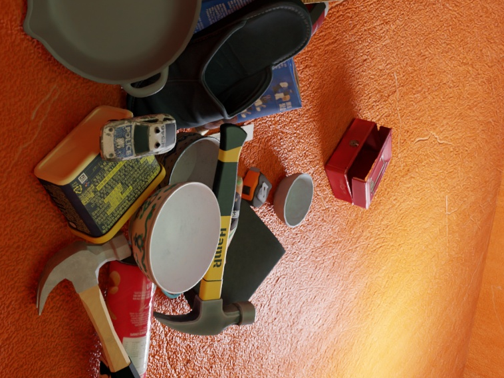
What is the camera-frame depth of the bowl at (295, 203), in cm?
116.4
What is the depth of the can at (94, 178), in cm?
74.4
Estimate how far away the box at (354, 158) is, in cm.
133.0
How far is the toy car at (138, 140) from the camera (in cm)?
70.3
